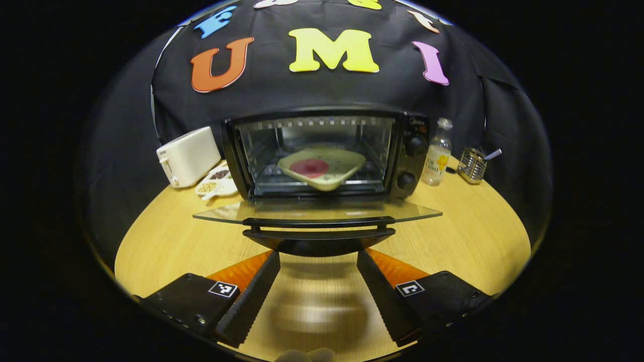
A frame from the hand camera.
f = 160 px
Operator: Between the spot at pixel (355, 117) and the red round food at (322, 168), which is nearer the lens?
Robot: the spot at pixel (355, 117)
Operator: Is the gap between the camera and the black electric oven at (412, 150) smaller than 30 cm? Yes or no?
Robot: yes
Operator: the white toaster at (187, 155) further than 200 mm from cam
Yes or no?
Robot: yes
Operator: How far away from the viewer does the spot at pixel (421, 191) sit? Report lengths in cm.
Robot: approx. 30.8 cm
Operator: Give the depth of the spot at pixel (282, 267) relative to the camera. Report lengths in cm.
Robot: approx. 18.3 cm
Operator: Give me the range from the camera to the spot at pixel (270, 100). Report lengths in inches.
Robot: approx. 18.9 in
